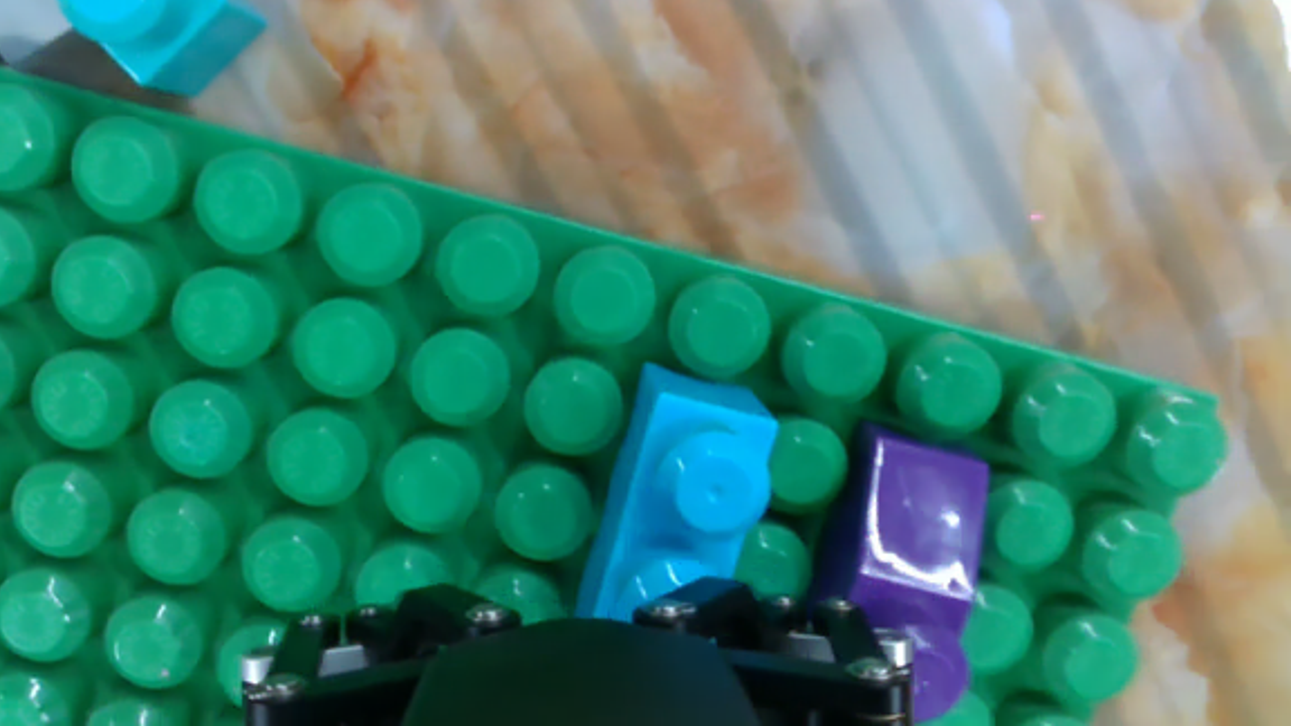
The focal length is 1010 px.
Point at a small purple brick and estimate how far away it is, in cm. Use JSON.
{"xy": [913, 529], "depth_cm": 26.2}
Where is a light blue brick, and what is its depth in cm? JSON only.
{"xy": [675, 489], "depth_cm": 23.6}
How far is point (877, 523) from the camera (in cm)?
26.2
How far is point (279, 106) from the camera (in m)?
0.295
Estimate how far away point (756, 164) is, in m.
0.301
